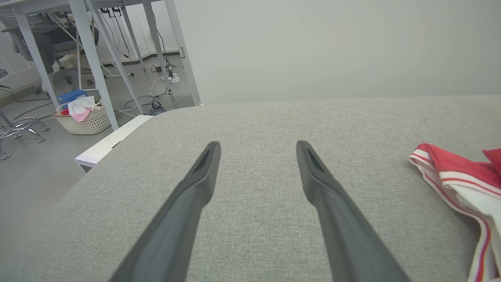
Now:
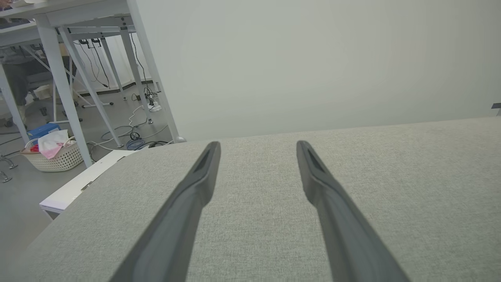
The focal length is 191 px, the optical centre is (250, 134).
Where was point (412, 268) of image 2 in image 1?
[424, 209]
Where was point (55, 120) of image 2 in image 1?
[81, 88]
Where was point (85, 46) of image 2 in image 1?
[107, 15]
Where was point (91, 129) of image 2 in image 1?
[114, 97]
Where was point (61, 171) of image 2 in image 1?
[90, 134]
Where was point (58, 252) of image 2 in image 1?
[104, 184]
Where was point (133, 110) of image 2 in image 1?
[153, 81]
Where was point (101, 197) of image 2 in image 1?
[137, 145]
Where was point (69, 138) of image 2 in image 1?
[96, 103]
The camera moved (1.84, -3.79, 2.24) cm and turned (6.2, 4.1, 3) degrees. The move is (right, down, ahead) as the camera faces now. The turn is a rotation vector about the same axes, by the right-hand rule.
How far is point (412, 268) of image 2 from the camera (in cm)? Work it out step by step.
Match in image 1: (424, 209)
Lens distortion: too large to triangulate
Estimated depth ≈ 17.2 cm
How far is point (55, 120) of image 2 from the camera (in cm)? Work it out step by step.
Match in image 1: (81, 88)
Lens distortion: too large to triangulate
Estimated depth ≈ 188.0 cm
